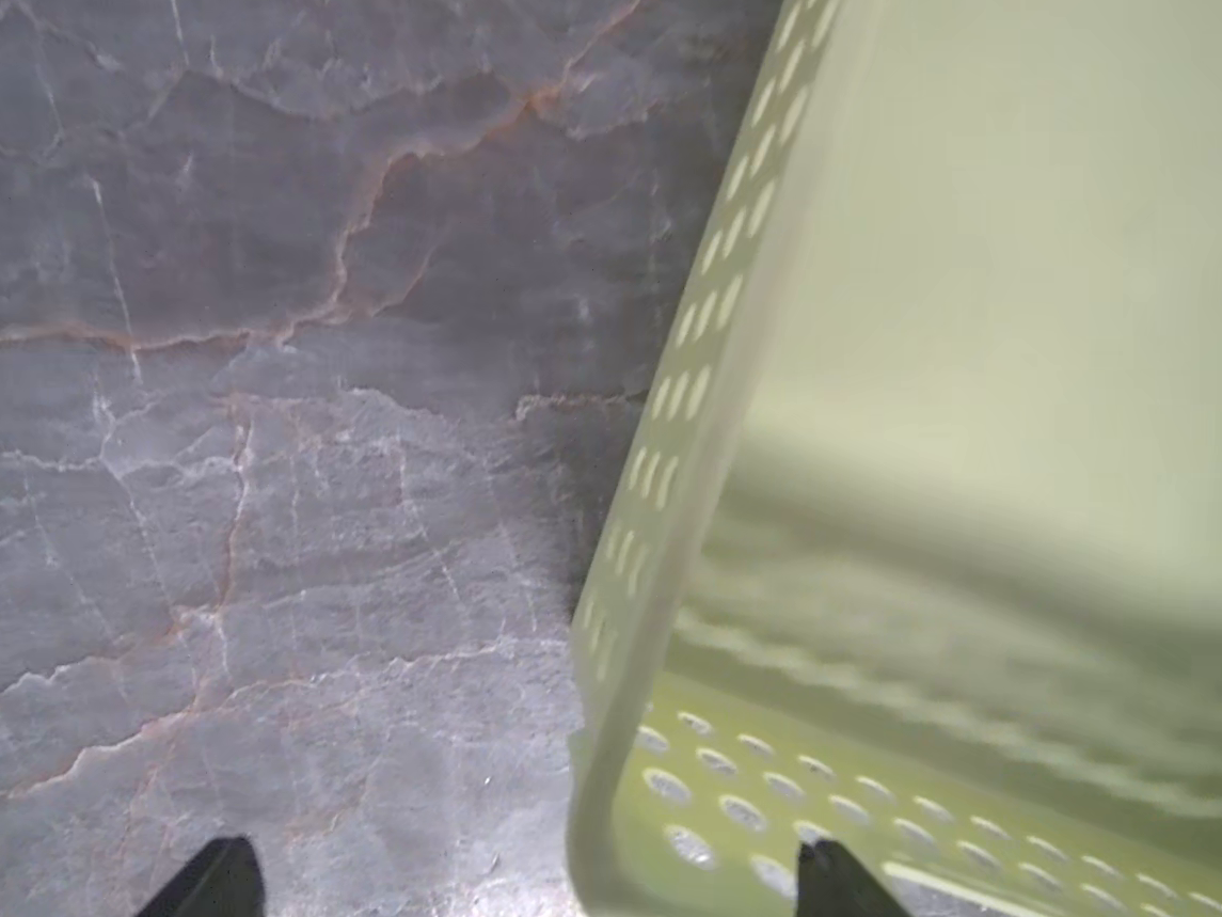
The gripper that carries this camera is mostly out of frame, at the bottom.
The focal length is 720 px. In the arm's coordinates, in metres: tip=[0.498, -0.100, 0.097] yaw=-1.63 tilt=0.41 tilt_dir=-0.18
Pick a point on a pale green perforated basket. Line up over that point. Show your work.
Pale green perforated basket: pixel (1052, 598)
Going straight down, the gripper lands at: (497, 674)
Error right in the image ≈ 0.137 m
Error up in the image ≈ 0.017 m
Image right, in the arm's axes = (cos(yaw), sin(yaw)) = (cos(-1.63), sin(-1.63)) = (-0.059, -0.998)
Image up, in the arm's axes = (-sin(yaw), cos(yaw)) = (0.998, -0.059)
Move = error right · image right + error up · image up = 0.137 · (-0.059, -0.998) + 0.017 · (0.998, -0.059) = (0.009, -0.138) m
Target = tip + move = (0.498, -0.100) + (0.009, -0.138) = (0.507, -0.238) m
Length of the move = √(0.009² + (-0.138)²) = 0.138 m
Lined up already (within 0.02 m)? 0.138 ≥ 0.02, so no
